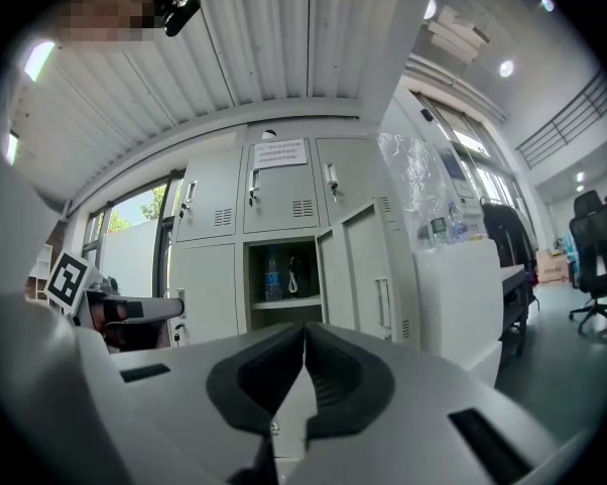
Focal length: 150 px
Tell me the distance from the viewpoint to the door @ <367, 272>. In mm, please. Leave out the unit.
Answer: 297
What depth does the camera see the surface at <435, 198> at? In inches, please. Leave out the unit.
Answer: 21.6
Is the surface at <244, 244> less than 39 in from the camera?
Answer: yep
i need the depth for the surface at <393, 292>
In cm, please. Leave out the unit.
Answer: 22.9
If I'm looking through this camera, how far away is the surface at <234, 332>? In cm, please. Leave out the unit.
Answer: 41.7
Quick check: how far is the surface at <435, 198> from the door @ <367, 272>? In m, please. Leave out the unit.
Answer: 0.589
